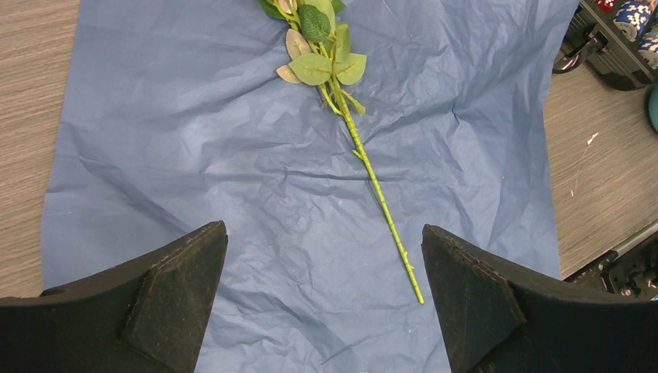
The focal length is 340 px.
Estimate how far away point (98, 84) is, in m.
0.303
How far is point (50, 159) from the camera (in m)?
0.290
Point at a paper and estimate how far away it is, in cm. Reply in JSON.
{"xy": [194, 140], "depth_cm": 32.3}
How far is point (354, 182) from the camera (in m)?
0.364
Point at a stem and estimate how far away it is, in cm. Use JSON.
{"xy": [362, 153], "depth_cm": 35.9}
